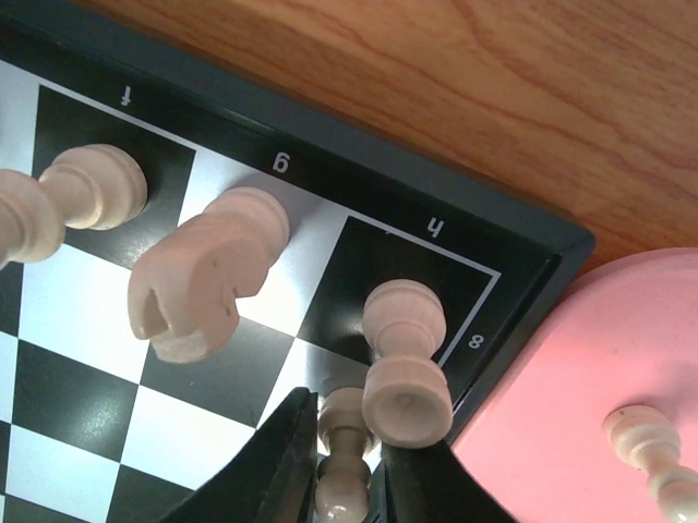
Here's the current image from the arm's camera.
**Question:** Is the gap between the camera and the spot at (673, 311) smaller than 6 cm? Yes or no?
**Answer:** no

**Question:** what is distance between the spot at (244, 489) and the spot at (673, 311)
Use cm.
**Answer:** 10.1

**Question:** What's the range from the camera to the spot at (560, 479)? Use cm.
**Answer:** 12.3

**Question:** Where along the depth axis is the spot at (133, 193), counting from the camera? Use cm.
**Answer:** 8.1

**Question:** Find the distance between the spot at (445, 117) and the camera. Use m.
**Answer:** 0.090

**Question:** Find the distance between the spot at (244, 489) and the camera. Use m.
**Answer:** 0.054

